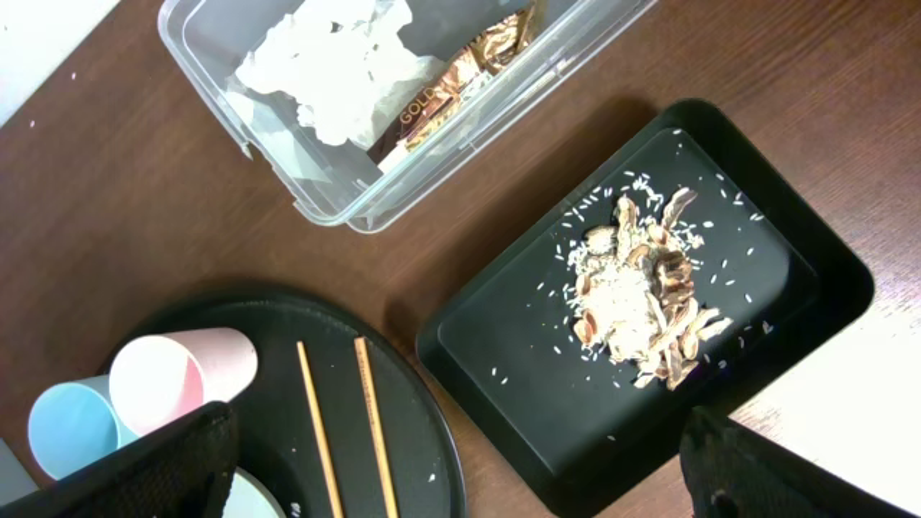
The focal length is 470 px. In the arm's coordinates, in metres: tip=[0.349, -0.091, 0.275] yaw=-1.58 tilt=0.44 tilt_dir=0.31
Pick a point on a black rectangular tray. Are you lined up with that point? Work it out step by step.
Black rectangular tray: at (583, 430)
Where the gripper would land: (509, 297)
Offset right in the picture ≈ 0.059 m
Offset up in the picture ≈ -0.105 m
Picture right, in the arm's axes = (cos(yaw), sin(yaw)) = (cos(-1.58), sin(-1.58)) = (-0.009, -1.000)
Picture up, in the arm's axes = (-sin(yaw), cos(yaw)) = (1.000, -0.009)
Move = offset right * picture right + offset up * picture up = 0.059 * (-0.009, -1.000) + (-0.105) * (1.000, -0.009) = (-0.106, -0.058) m
Target = tip + move = (0.349, -0.091) + (-0.106, -0.058) = (0.243, -0.149) m
Distance to move = sqrt((-0.106)^2 + (-0.058)^2) = 0.121 m
Lined up (within 0.02 m)? 0.121 >= 0.02, so no
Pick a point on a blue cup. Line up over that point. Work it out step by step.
Blue cup: at (78, 432)
Where the gripper would land: (509, 297)
Offset right in the picture ≈ -0.340 m
Offset up in the picture ≈ -0.111 m
Picture right, in the arm's axes = (cos(yaw), sin(yaw)) = (cos(-1.58), sin(-1.58)) = (-0.009, -1.000)
Picture up, in the arm's axes = (-sin(yaw), cos(yaw)) = (1.000, -0.009)
Move = offset right * picture right + offset up * picture up = -0.340 * (-0.009, -1.000) + (-0.111) * (1.000, -0.009) = (-0.108, 0.341) m
Target = tip + move = (0.349, -0.091) + (-0.108, 0.341) = (0.241, 0.250) m
Distance to move = sqrt((-0.108)^2 + 0.341^2) = 0.358 m
Lined up already (within 0.02 m)? 0.358 >= 0.02, so no
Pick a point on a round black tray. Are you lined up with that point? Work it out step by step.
Round black tray: at (279, 317)
Where the gripper would land: (509, 297)
Offset right in the picture ≈ -0.195 m
Offset up in the picture ≈ -0.022 m
Picture right, in the arm's axes = (cos(yaw), sin(yaw)) = (cos(-1.58), sin(-1.58)) = (-0.009, -1.000)
Picture up, in the arm's axes = (-sin(yaw), cos(yaw)) = (1.000, -0.009)
Move = offset right * picture right + offset up * picture up = -0.195 * (-0.009, -1.000) + (-0.022) * (1.000, -0.009) = (-0.020, 0.195) m
Target = tip + move = (0.349, -0.091) + (-0.020, 0.195) = (0.329, 0.104) m
Distance to move = sqrt((-0.020)^2 + 0.195^2) = 0.196 m
Lined up (within 0.02 m)? 0.196 >= 0.02, so no
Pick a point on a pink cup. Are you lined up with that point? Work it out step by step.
Pink cup: at (183, 369)
Where the gripper would land: (509, 297)
Offset right in the picture ≈ -0.243 m
Offset up in the picture ≈ -0.054 m
Picture right, in the arm's axes = (cos(yaw), sin(yaw)) = (cos(-1.58), sin(-1.58)) = (-0.009, -1.000)
Picture up, in the arm's axes = (-sin(yaw), cos(yaw)) = (1.000, -0.009)
Move = offset right * picture right + offset up * picture up = -0.243 * (-0.009, -1.000) + (-0.054) * (1.000, -0.009) = (-0.052, 0.243) m
Target = tip + move = (0.349, -0.091) + (-0.052, 0.243) = (0.297, 0.152) m
Distance to move = sqrt((-0.052)^2 + 0.243^2) = 0.249 m
Lined up (within 0.02 m)? 0.249 >= 0.02, so no
